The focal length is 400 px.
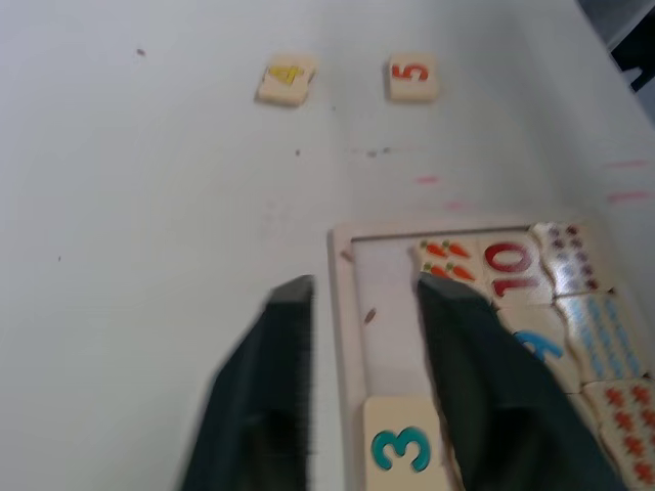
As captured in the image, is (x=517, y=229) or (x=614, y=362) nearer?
(x=614, y=362)

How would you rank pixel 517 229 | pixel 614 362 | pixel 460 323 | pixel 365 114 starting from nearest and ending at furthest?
pixel 460 323, pixel 614 362, pixel 517 229, pixel 365 114

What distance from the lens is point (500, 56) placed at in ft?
0.826

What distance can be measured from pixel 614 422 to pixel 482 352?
0.127m

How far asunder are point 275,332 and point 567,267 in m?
0.159

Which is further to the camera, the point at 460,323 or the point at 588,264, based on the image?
the point at 588,264

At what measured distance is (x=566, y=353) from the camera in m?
0.162

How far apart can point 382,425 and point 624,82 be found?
0.246 meters

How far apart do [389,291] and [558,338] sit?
7.1 centimetres

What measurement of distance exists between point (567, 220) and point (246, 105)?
182mm

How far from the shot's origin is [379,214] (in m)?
0.200

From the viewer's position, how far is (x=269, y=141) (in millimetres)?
222

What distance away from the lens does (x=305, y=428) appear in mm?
67

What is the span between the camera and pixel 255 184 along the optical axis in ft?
0.684

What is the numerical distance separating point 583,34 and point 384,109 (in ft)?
0.495

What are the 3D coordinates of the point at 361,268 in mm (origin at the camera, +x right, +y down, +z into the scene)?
(16, 11, 185)

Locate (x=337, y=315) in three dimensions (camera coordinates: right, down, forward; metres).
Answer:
(0.004, 0.031, 0.174)

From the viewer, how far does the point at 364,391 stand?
15.9cm

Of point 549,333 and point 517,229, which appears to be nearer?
point 549,333

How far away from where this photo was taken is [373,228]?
0.639ft

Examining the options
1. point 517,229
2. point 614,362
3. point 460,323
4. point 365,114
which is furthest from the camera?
point 365,114

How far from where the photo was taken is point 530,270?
17.9 cm

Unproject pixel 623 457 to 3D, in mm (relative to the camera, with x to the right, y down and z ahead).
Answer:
(107, 77, 144)
